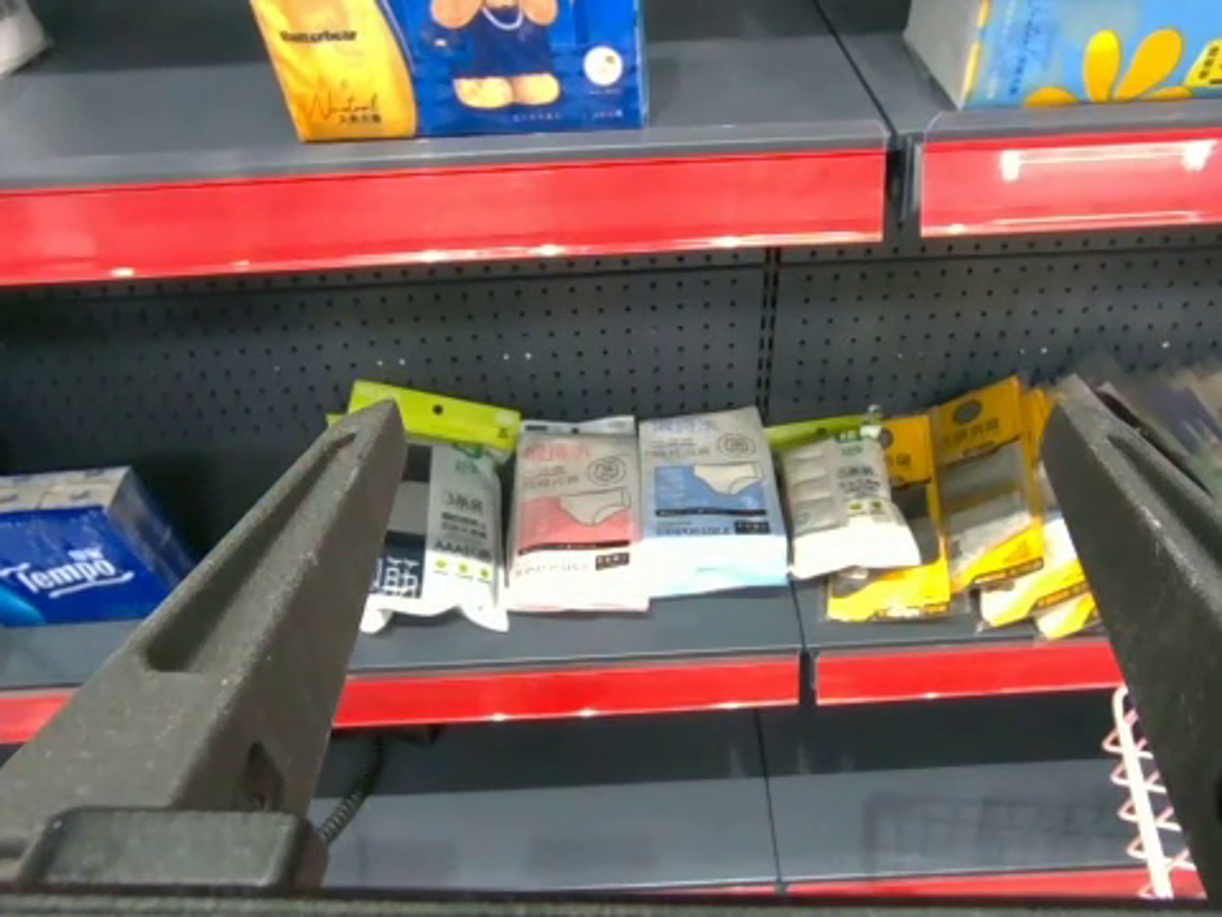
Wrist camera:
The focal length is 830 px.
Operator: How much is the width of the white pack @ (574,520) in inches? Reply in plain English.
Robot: Approximately 4.4 inches.
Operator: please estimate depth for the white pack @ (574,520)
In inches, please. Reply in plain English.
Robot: 28.4 inches.
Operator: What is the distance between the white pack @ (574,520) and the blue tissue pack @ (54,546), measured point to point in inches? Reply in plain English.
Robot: I'd say 15.9 inches.
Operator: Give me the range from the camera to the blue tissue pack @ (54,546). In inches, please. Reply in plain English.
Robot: Close to 24.7 inches.
